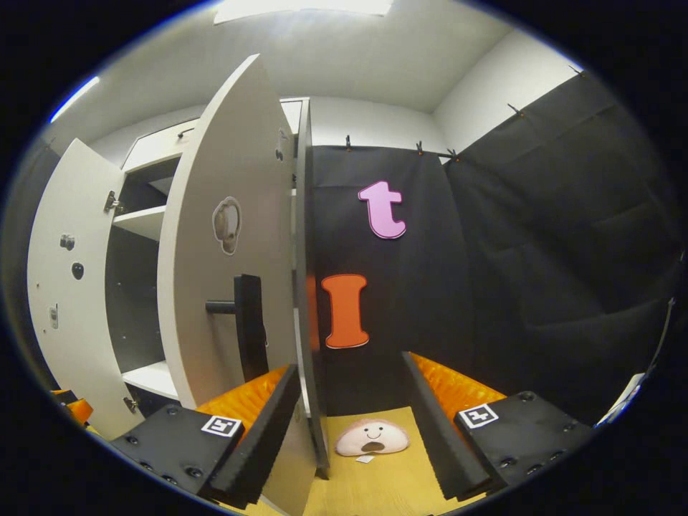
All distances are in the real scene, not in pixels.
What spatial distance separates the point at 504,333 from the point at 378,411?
2.025 ft

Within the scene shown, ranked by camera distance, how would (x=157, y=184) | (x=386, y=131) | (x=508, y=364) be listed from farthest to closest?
1. (x=386, y=131)
2. (x=508, y=364)
3. (x=157, y=184)

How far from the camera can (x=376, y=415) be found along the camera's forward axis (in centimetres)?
72.0

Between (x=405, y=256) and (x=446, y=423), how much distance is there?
0.770 meters

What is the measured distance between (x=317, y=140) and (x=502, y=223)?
1124 mm

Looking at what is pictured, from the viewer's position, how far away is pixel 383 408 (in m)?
0.736

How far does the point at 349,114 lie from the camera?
1320 mm

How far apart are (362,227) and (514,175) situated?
0.654 meters

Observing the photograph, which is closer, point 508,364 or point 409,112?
point 508,364

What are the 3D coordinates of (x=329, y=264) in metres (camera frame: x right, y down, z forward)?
(-0.049, 0.023, 0.756)

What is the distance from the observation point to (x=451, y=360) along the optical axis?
77.1 cm

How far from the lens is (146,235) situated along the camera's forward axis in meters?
0.476

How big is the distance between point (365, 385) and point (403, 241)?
62.9cm

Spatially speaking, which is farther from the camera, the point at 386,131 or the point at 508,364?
the point at 386,131

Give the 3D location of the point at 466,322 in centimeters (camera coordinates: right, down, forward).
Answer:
(49.9, 29.1, 80.1)

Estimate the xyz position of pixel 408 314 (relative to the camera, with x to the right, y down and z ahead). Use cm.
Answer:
(23.1, 22.8, 77.4)

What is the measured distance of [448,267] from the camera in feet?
2.711

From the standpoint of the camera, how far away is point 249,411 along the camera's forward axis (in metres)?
0.077

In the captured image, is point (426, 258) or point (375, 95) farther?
point (375, 95)

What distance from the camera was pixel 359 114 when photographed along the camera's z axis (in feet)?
4.382

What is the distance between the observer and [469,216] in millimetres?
869

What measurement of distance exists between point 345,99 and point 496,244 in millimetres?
1556

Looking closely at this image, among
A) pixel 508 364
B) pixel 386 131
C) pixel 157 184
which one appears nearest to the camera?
pixel 157 184
